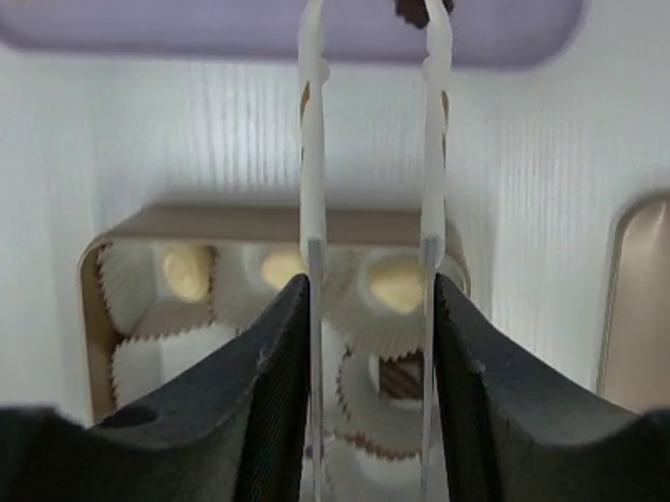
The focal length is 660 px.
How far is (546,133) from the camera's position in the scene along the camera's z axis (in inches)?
12.83

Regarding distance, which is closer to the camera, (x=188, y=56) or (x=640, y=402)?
(x=188, y=56)

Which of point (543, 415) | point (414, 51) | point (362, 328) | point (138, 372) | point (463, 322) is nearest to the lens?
point (543, 415)

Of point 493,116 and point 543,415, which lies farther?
point 493,116

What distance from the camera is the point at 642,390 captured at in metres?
0.36

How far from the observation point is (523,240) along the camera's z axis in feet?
1.13

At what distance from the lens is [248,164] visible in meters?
0.35

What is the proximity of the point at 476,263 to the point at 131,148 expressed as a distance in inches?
7.66

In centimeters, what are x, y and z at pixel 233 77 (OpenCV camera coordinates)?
(-5.2, -9.0, 33.5)

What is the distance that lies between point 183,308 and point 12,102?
142mm

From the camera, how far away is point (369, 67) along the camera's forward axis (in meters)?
0.33

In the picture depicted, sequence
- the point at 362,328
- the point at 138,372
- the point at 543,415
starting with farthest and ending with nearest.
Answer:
1. the point at 138,372
2. the point at 362,328
3. the point at 543,415

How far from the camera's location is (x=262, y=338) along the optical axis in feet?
0.36

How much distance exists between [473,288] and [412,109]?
4.04 inches

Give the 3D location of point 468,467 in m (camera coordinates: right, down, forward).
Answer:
(0.018, 0.029, 0.089)

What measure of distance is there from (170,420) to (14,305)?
0.35 m

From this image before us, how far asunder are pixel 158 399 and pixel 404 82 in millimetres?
268

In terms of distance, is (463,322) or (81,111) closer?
(463,322)

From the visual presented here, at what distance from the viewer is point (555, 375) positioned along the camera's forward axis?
0.09 m

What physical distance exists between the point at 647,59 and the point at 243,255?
0.744 feet

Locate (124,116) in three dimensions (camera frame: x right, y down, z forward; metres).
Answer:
(-0.110, -0.072, 0.348)

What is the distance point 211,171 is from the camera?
35.2cm

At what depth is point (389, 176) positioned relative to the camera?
13.47 inches
